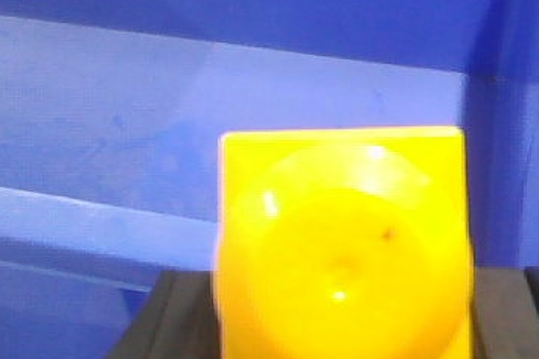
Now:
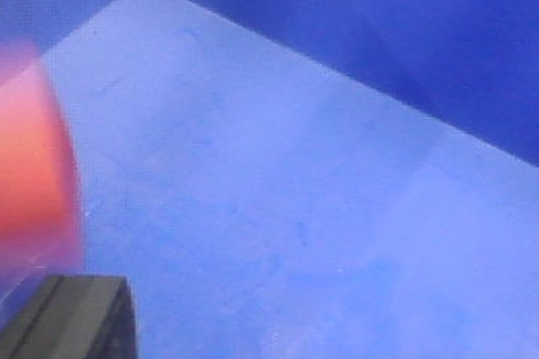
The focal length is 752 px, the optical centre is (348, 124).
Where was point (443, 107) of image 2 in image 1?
[206, 27]
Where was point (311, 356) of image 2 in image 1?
[140, 182]
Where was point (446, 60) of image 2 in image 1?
out of view
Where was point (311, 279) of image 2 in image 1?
[131, 144]
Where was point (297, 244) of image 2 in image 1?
[116, 129]
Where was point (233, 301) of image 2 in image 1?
[75, 168]
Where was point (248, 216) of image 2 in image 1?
[75, 123]
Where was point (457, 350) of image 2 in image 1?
hidden
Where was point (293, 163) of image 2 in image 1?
[103, 88]
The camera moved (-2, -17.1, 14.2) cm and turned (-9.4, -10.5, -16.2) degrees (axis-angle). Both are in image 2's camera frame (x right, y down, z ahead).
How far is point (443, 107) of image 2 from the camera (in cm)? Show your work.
Same point in image 1: (206, 27)
Lens distortion: small
Corrected for the turn = (206, 27) rotated by (9.4, 10.5, 16.2) degrees = (392, -116)
Shift in y = -116 - 107 = -223 px
Pixels from centre = -116 - 124 = -240 px
Depth = (focal length * move down - pixels from centre * move ahead) / shift = (752 * (-17.1) - (-240) * 14.2) / (-223) = (-12859.2 - (-3408)) / (-223) = -9451.2 / (-223) = 42.4 cm
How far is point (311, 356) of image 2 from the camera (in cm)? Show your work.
Same point in image 1: (140, 182)
Lens distortion: small
Corrected for the turn = (140, 182) rotated by (9.4, 10.5, 16.2) degrees = (290, 20)
Shift in y = 20 - 356 = -336 px
Pixels from centre = 20 - 124 = -104 px
Depth = (focal length * move down - pixels from centre * move ahead) / shift = (752 * (-17.1) - (-104) * 14.2) / (-336) = (-12859.2 - (-1476.8)) / (-336) = -11382.4 / (-336) = 33.9 cm
